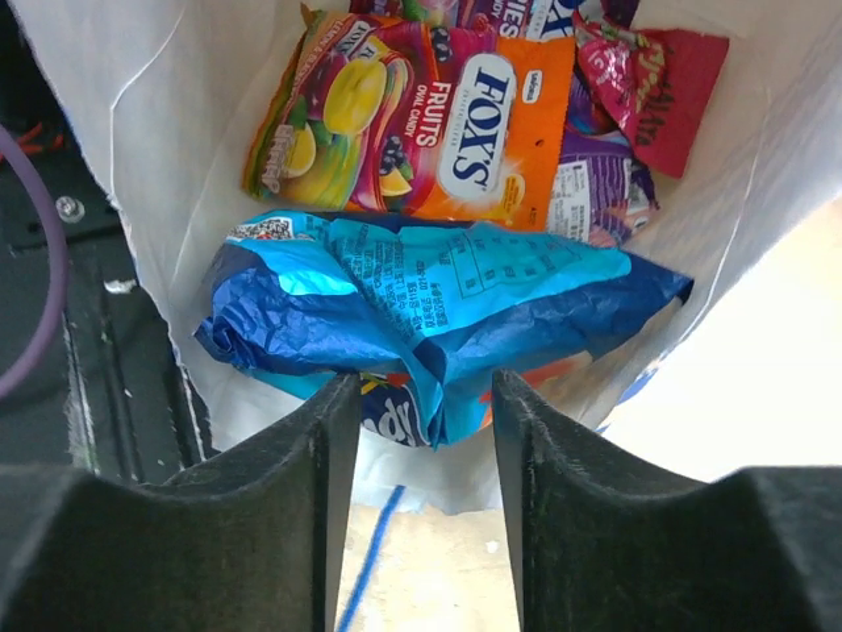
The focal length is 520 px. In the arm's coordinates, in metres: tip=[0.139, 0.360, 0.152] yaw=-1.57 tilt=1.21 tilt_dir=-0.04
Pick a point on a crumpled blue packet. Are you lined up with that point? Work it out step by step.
Crumpled blue packet: pixel (434, 310)
Spot straight below the gripper: (423, 382)
Gap right in the image ≈ 0.004 m
Gap up in the image ≈ 0.025 m
Image right, in the arm's axes = (cos(yaw), sin(yaw)) = (cos(-1.57), sin(-1.57)) = (0.001, -1.000)
Image up, in the arm's axes = (-sin(yaw), cos(yaw)) = (1.000, 0.001)
Move = gap right × image right + gap up × image up = 0.004 × (0.001, -1.000) + 0.025 × (1.000, 0.001) = (0.025, -0.004) m
New position = tip + move = (0.139, 0.360) + (0.025, -0.004) = (0.164, 0.356) m
Length of the move = √(0.025² + (-0.004)²) = 0.025 m
Lined up (within 0.02 m)? 0.025 ≥ 0.02, so no
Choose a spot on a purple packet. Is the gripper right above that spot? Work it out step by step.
Purple packet: pixel (592, 184)
Spot straight below the gripper: (423, 382)
Gap right in the image ≈ 0.102 m
Gap up in the image ≈ 0.129 m
Image right, in the arm's axes = (cos(yaw), sin(yaw)) = (cos(-1.57), sin(-1.57)) = (0.001, -1.000)
Image up, in the arm's axes = (-sin(yaw), cos(yaw)) = (1.000, 0.001)
Move = gap right × image right + gap up × image up = 0.102 × (0.001, -1.000) + 0.129 × (1.000, 0.001) = (0.129, -0.102) m
New position = tip + move = (0.139, 0.360) + (0.129, -0.102) = (0.268, 0.258) m
Length of the move = √(0.129² + (-0.102)²) = 0.164 m
Lined up (within 0.02 m)? 0.164 ≥ 0.02, so no
